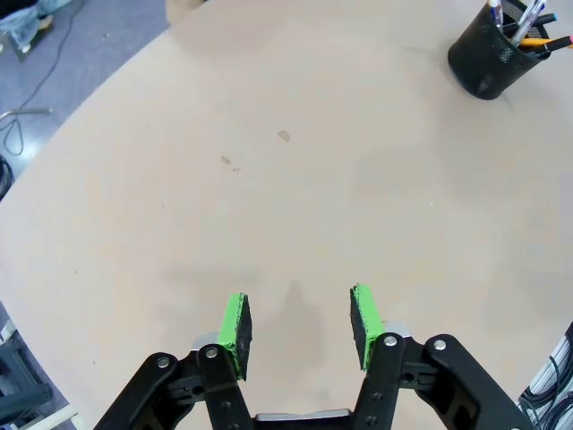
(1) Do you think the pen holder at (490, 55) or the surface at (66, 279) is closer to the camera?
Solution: Of the two, the pen holder at (490, 55) and the surface at (66, 279), the one nearest the camera is the pen holder at (490, 55).
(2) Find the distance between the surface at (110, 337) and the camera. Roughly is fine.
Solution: In this image, the depth of the surface at (110, 337) is roughly 11 inches.
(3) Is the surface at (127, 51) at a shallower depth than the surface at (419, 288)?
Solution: no
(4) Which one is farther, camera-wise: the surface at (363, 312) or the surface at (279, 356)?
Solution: Between the surface at (363, 312) and the surface at (279, 356), the greater distance from the camera belongs to the surface at (279, 356).
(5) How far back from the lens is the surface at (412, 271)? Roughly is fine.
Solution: The estimated depth of the surface at (412, 271) from the camera is 11 inches.
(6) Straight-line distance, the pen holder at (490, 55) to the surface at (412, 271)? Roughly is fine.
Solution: A string stretched from the pen holder at (490, 55) to the surface at (412, 271) would measure 9 inches.
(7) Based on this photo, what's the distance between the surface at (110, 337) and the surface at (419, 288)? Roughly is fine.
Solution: From the surface at (110, 337) to the surface at (419, 288) it is 12 inches.
